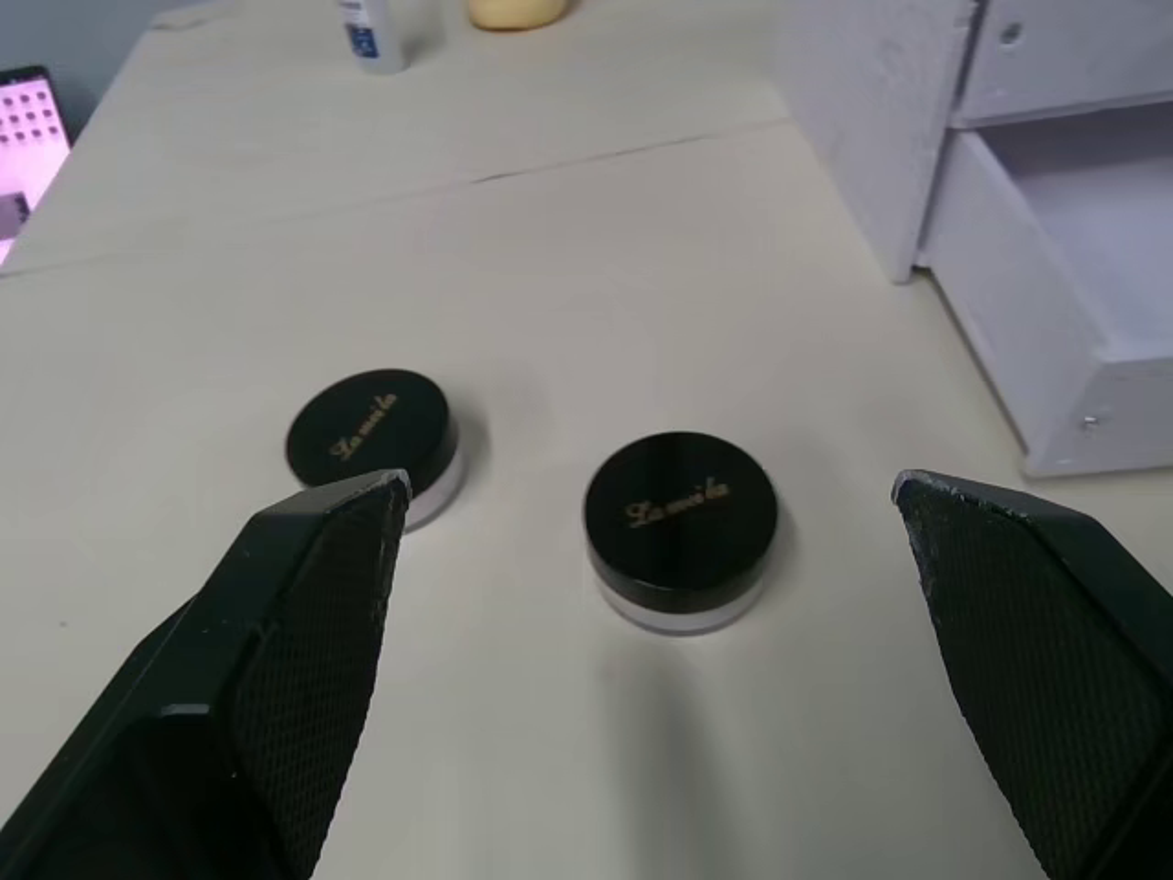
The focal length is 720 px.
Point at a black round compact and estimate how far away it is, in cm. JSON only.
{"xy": [682, 508], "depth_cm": 20.0}
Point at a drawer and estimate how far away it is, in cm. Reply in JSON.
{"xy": [1049, 242], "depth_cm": 20.4}
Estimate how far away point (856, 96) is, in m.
0.29
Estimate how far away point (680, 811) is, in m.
0.17
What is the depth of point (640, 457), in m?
0.21
